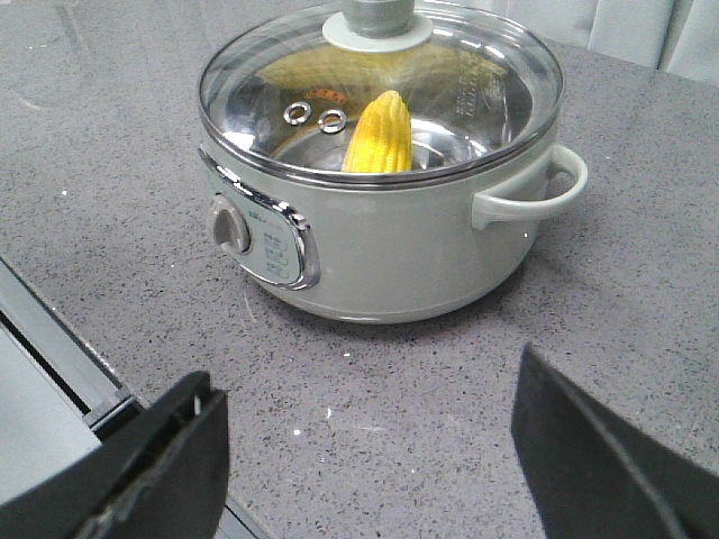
pixel of the corn: (379, 134)
